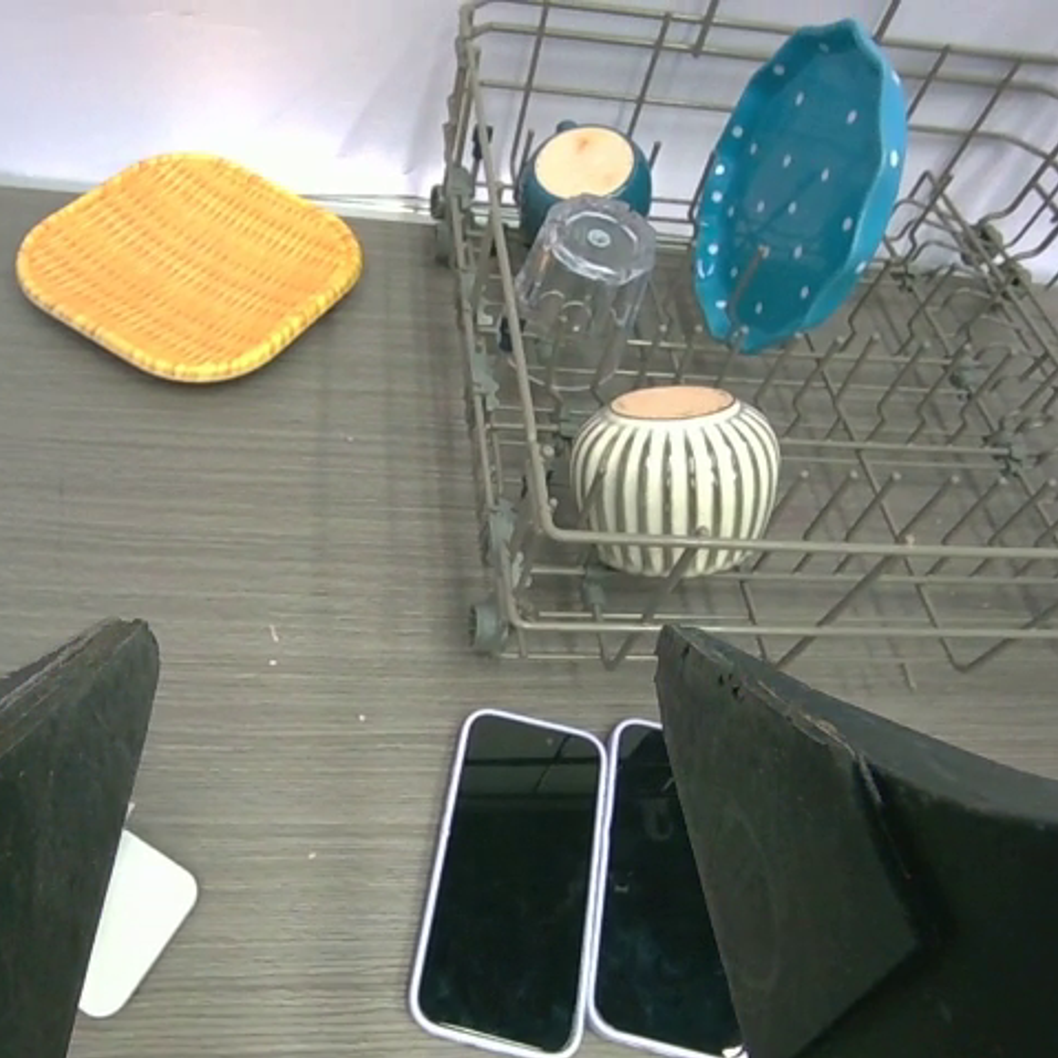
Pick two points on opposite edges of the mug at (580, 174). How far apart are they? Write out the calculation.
Physical span ≈ 8.1 cm
Edge pixels: (517, 190), (644, 158)
Span in the image = √((644 - 517)² + (190 - 158)²) = 131 px
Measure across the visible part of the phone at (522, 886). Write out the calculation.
Physical span ≈ 7.4 cm
Edge pixels: (435, 869), (593, 900)
Span in the image = √((593 - 435)² + (900 - 869)²) = 161 px
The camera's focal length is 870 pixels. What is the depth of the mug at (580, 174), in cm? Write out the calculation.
Distance from the camera = focal length × physical span / span in the image = 870 × 8.1 / 131 = 53.8 cm
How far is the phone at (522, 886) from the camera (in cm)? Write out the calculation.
Distance from the camera = focal length × physical span / span in the image = 870 × 7.4 / 161 = 40.0 cm
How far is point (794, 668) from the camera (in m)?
0.49
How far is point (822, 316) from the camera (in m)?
0.51
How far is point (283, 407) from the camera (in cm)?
55.3
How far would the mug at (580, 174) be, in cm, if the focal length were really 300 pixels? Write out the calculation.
Distance from the camera = focal length × physical span / span in the image = 300 × 8.1 / 131 = 18.5 cm
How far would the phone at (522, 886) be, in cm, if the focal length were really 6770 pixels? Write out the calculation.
Distance from the camera = focal length × physical span / span in the image = 6770 × 7.4 / 161 = 311.2 cm
